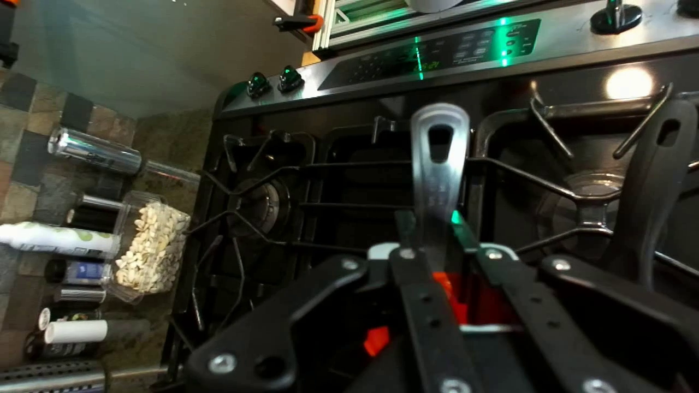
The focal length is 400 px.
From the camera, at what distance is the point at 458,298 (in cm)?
14.6

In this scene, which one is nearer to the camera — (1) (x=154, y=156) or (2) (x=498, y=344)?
(2) (x=498, y=344)

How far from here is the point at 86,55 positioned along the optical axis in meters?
0.81

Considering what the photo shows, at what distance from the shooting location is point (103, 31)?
83.0 cm

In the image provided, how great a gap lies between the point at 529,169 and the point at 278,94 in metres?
0.43

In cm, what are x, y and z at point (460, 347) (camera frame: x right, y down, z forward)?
(2.1, 3.0, 7.9)

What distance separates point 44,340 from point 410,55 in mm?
809

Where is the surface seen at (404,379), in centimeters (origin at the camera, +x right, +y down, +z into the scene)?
(1.0, 3.7, 8.1)

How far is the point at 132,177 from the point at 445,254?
0.89 m

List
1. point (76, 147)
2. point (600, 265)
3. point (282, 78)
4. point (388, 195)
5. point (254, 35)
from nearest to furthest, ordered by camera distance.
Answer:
point (600, 265) < point (388, 195) < point (282, 78) < point (76, 147) < point (254, 35)

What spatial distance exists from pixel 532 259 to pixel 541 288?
0.29 m

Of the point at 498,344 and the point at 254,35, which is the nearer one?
the point at 498,344

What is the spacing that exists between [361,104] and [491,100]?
0.18 meters

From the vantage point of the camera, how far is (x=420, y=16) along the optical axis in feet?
2.03

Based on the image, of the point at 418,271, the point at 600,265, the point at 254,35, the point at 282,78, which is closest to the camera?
the point at 418,271

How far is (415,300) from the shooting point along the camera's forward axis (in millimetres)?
97

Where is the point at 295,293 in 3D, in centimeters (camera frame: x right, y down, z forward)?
(-1.5, 2.6, 10.7)

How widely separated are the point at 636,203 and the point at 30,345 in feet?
3.07

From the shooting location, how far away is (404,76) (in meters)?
0.54

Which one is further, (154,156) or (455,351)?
(154,156)

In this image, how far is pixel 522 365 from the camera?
8.5 cm

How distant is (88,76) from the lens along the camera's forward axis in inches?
32.42

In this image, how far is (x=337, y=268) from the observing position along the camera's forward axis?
4.63 inches
